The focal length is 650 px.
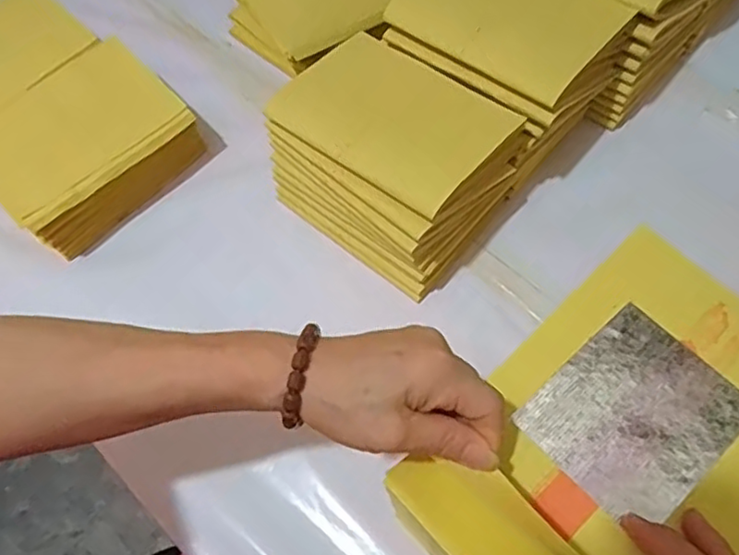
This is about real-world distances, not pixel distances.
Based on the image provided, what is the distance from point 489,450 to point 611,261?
0.160 m

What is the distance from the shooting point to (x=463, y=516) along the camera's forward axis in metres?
0.342

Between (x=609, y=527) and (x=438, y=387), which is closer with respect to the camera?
(x=438, y=387)

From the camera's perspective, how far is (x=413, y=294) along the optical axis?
0.521 m

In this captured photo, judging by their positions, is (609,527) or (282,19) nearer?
(609,527)

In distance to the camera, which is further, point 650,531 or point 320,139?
point 320,139

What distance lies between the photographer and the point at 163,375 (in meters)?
0.305

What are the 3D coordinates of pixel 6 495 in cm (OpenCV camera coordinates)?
(-77.2, 46.2, 137.8)

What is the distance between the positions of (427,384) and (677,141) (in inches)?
16.14

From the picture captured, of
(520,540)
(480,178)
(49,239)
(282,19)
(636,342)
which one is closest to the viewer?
(520,540)

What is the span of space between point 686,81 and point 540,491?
451 millimetres

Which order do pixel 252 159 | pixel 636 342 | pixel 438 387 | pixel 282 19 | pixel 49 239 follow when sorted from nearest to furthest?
pixel 438 387 → pixel 636 342 → pixel 49 239 → pixel 252 159 → pixel 282 19

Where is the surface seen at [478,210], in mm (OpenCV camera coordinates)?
(86, -52, 508)

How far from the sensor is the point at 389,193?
447mm

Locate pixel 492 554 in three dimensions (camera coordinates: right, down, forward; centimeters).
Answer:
(6.4, 14.3, 33.5)

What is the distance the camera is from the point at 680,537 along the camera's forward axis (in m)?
0.318

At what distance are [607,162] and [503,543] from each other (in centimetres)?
37.0

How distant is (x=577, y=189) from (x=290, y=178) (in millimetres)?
250

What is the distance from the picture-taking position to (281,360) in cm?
31.7

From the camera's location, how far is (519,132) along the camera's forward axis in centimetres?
47.5

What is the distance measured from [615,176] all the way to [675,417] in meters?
0.272

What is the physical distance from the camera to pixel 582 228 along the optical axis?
554 millimetres

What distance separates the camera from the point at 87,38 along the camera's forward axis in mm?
578
